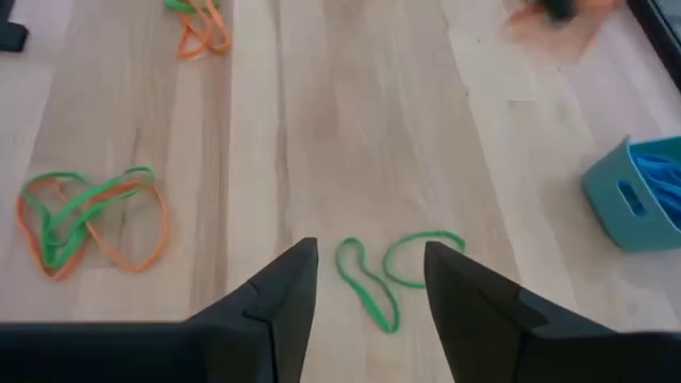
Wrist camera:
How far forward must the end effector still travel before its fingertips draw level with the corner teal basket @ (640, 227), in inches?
6.4 inches
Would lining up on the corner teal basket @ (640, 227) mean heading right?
yes
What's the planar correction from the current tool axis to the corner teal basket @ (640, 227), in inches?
9.3 inches right and 2.8 inches down
